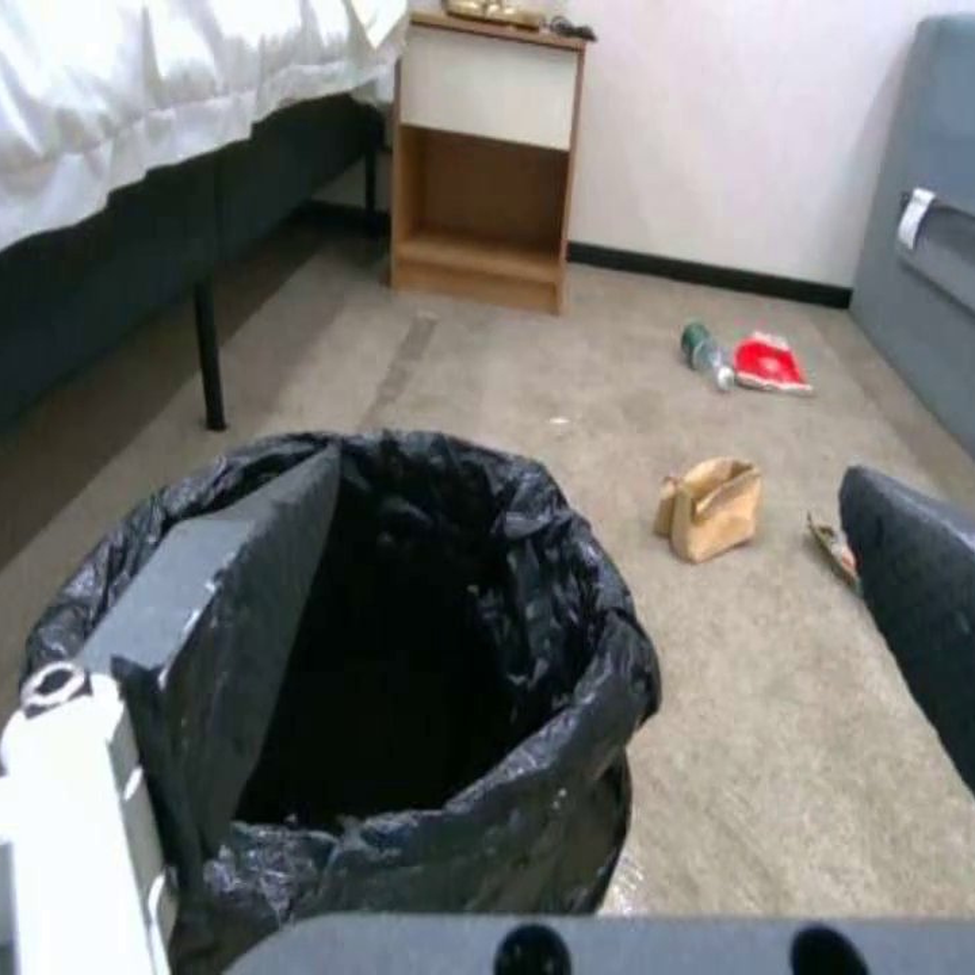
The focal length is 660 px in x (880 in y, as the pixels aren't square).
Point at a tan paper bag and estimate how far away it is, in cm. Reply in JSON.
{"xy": [708, 505], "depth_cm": 90.4}
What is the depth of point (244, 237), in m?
0.937
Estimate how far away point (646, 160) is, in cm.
177.3
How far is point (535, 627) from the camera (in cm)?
38.5
